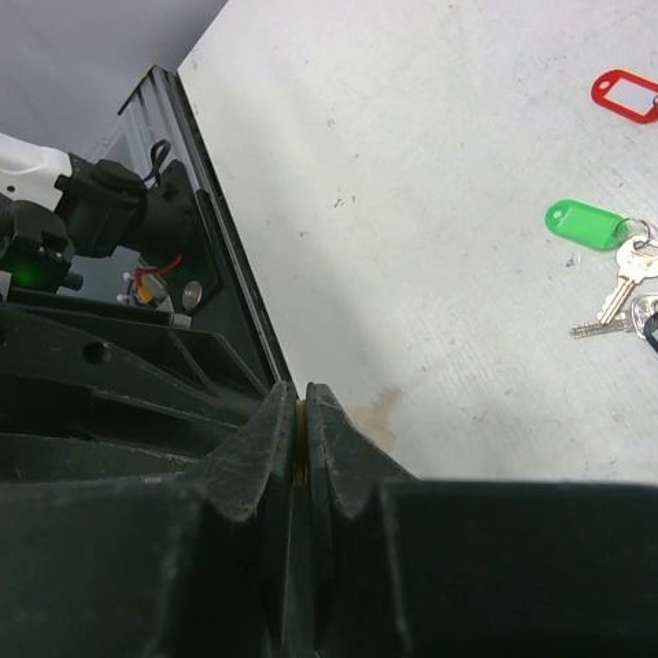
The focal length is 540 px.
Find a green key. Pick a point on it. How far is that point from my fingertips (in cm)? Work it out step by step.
Where the fingertips would meet: at (300, 395), depth ≈ 14.9 cm
Green key: at (586, 225), depth ≈ 31.8 cm
Ahead = object depth - fingertip depth = 31.8 - 14.9 = 16.9 cm
Right of the fingertips ≈ 16.6 cm
Down from the fingertips ≈ -7.9 cm
Distance = √(ahead² + right² + down²) = √(16.9² + 16.6² + (-7.9)²) = 25.0 cm
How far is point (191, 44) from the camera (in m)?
0.721
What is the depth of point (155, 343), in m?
0.225
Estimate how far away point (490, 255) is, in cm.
35.7
